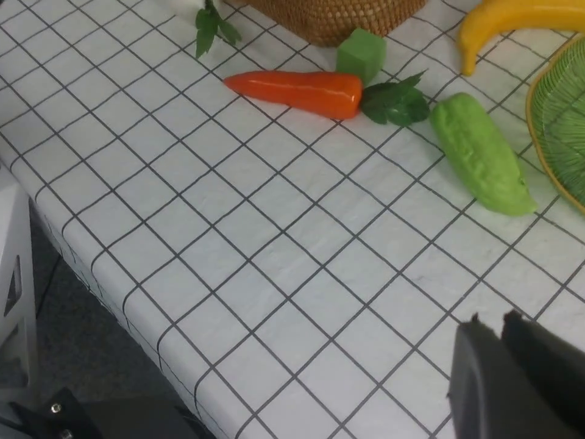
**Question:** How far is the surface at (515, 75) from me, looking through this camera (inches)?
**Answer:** 21.9 in.

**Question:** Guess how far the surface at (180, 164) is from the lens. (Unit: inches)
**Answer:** 20.6 in.

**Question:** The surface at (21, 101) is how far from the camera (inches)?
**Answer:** 22.6 in.

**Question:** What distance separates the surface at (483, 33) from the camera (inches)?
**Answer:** 21.9 in.

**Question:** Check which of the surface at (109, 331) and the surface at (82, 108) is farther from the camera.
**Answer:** The surface at (109, 331).

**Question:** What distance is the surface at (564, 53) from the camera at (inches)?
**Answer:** 20.4 in.

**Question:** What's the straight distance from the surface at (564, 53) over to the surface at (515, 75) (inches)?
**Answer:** 2.0 in.

